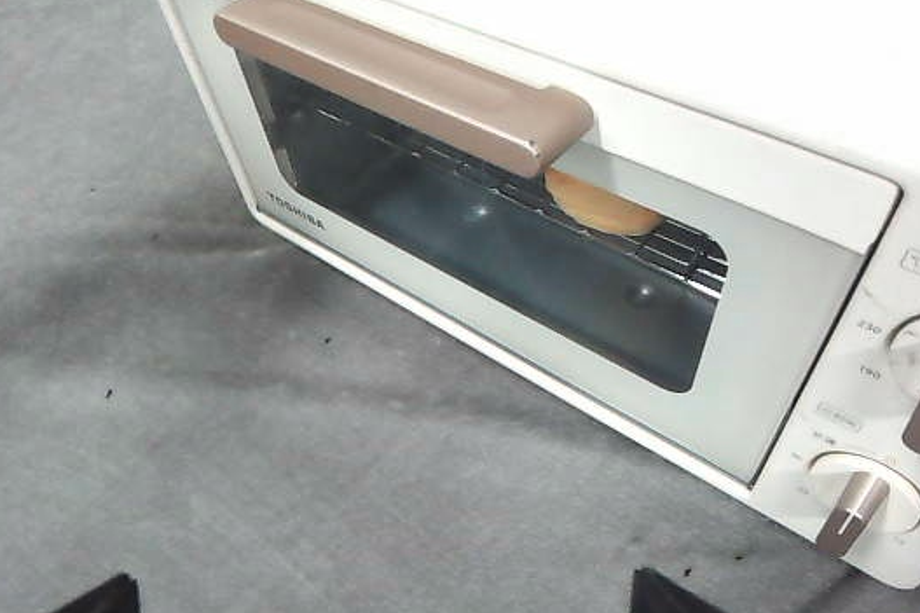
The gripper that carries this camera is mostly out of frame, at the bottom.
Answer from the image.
The off-center distance of the handle at x=519, y=126 from the gripper centerline is 3.6 centimetres right.
The off-center distance of the oven from the gripper centerline is 5.9 centimetres right.
In the gripper's frame, the oven's up/down displacement from the approach line is 5.1 centimetres up.
Measured in the wrist cam image, the handle at x=519, y=126's vertical distance from the end effector's aim line is 6.6 centimetres up.
